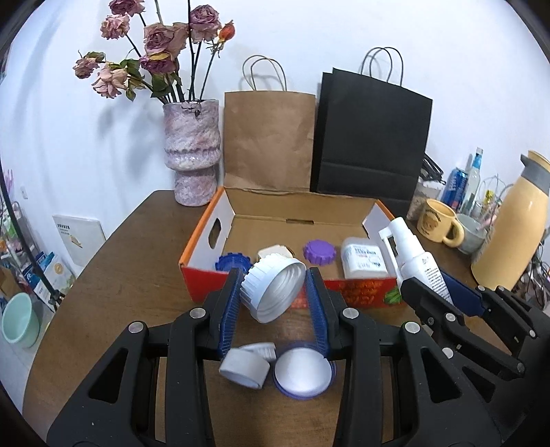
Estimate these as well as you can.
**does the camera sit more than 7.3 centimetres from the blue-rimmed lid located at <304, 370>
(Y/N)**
Y.

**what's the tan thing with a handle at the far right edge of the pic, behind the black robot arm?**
a jug or pitcher

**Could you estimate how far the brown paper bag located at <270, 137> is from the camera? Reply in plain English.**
Somewhere near 43.3 centimetres.

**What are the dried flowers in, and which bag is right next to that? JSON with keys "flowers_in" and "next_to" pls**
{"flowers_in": "vase", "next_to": "brown paper bag"}

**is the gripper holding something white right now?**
yes, it is

